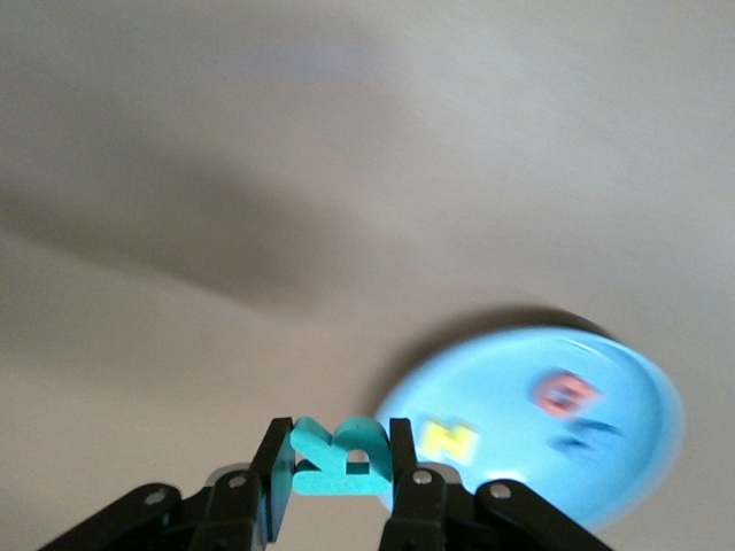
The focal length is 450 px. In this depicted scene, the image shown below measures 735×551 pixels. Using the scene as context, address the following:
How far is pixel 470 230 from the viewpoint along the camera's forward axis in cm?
24.6

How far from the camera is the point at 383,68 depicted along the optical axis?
0.209m

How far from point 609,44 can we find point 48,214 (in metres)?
0.294

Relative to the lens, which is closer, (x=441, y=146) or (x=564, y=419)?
(x=441, y=146)

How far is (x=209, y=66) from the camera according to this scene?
20.5 centimetres

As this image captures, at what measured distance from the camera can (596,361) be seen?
0.280m

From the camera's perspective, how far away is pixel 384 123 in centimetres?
22.0

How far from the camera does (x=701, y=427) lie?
0.321 metres

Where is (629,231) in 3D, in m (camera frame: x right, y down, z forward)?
(0.147, -0.026, 0.250)

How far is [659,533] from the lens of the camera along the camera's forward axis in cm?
37.4

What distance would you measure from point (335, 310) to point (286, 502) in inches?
5.32

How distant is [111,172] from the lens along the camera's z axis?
224 mm

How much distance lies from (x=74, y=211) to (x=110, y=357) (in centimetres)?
9.5

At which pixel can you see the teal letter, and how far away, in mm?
[340, 455], 144 mm

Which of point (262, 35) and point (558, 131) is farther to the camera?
point (558, 131)

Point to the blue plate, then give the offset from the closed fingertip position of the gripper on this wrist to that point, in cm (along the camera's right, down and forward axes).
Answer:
[626,482], offset (19.4, 8.7, 15.0)

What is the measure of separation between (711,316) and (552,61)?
193mm

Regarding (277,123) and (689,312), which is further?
(689,312)

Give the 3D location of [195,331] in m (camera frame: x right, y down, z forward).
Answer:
(-0.106, 0.033, 0.269)
